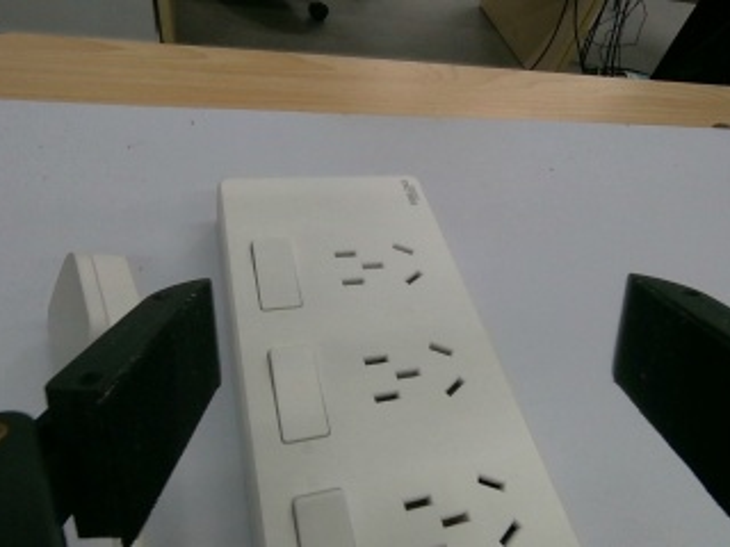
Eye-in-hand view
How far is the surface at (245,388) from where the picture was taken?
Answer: 14.7cm
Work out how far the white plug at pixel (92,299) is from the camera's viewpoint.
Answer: 13.9cm
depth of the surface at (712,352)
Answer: 7.6cm
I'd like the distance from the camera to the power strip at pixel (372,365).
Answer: 15.9cm
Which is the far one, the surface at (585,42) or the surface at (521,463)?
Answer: the surface at (585,42)
